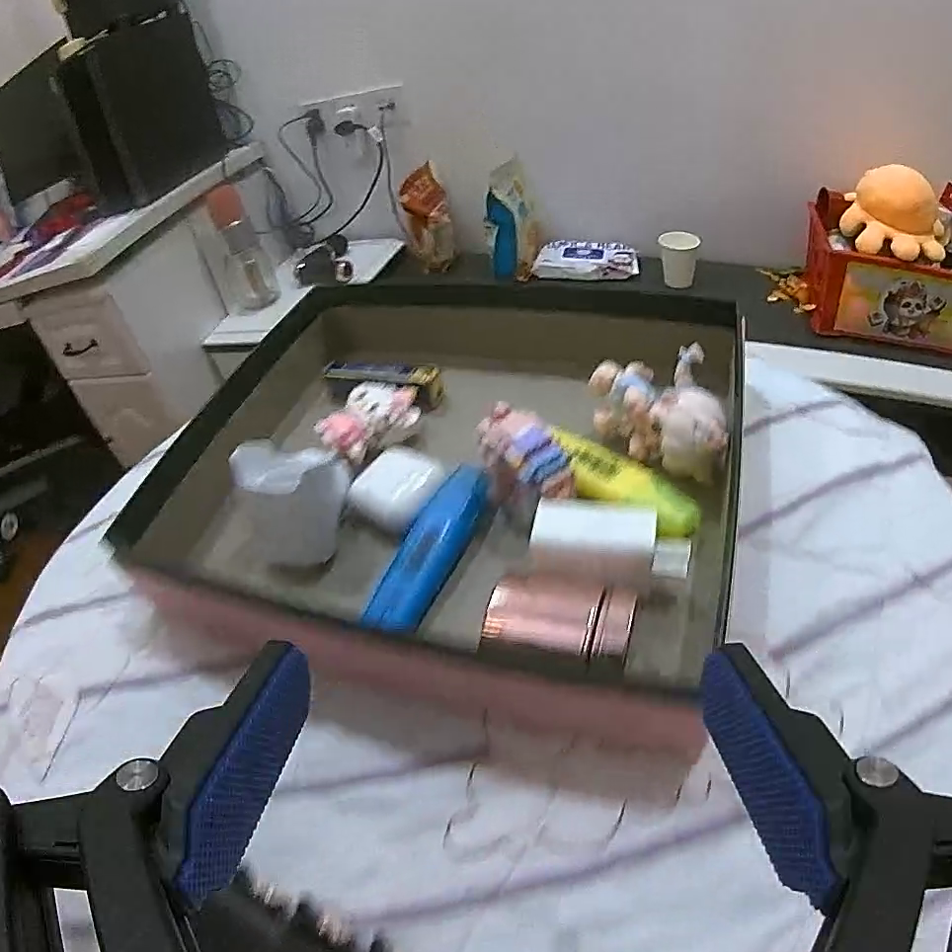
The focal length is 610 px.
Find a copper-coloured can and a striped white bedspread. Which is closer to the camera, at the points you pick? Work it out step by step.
Copper-coloured can: at (582, 620), depth ≈ 20.5 cm
Striped white bedspread: at (593, 906), depth ≈ 17.6 cm
Compare the depths: 17.6 < 20.5
Answer: striped white bedspread
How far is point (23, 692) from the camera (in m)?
0.258
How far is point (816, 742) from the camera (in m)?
0.078
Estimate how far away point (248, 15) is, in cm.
89.7
